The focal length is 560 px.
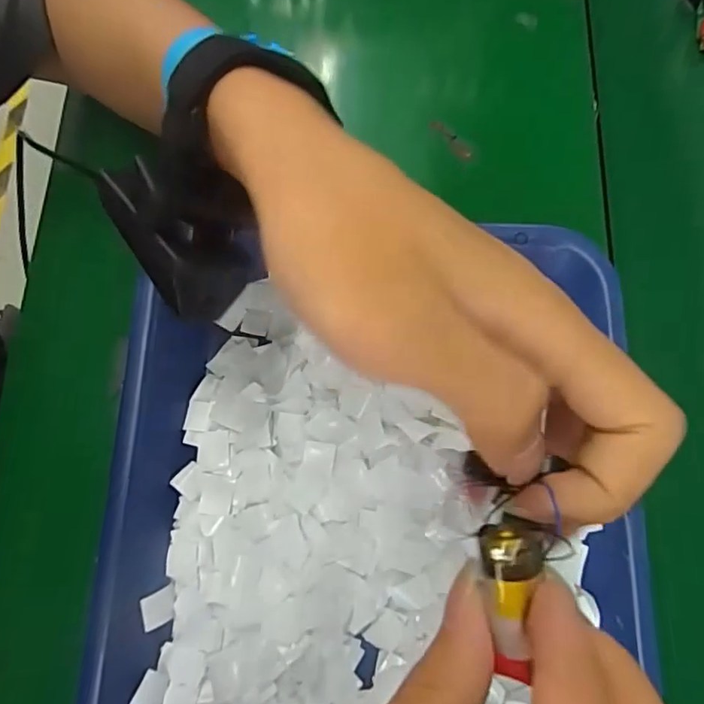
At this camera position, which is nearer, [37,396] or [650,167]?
[37,396]

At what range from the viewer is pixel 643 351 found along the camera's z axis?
739 millimetres

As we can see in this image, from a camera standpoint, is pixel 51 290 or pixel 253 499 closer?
pixel 253 499

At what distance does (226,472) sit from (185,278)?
0.130 m

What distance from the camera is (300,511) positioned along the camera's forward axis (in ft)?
0.901

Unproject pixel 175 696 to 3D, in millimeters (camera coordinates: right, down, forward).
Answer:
(-82, 161, 269)

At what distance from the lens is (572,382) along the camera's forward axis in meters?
0.134

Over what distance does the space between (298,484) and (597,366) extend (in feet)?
0.599

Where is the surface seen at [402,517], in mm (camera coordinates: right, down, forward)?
(25, 82, 278)

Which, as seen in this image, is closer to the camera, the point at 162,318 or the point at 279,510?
the point at 279,510

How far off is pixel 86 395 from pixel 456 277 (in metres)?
0.368

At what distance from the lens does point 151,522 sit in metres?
0.283

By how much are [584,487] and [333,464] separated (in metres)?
0.157

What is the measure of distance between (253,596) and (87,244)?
26.2cm

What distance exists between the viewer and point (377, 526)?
0.911 feet

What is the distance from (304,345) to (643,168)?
0.503 m

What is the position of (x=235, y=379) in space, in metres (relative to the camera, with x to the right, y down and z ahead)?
(-0.063, 0.015, 0.307)

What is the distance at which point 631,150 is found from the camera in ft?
1.970

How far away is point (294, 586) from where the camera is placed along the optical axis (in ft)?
0.903

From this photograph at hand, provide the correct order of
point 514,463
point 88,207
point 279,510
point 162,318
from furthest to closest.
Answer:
point 88,207 → point 162,318 → point 279,510 → point 514,463

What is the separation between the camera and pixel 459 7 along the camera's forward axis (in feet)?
1.506

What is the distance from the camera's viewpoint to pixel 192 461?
0.963ft

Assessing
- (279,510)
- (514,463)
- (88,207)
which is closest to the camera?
(514,463)
